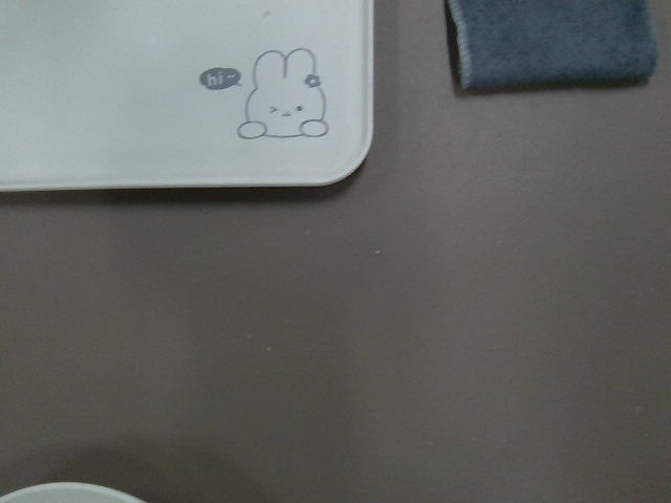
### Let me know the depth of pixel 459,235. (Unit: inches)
11.9 in.

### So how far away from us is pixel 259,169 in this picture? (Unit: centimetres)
31.5 cm.

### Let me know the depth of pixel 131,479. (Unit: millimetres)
293 mm.

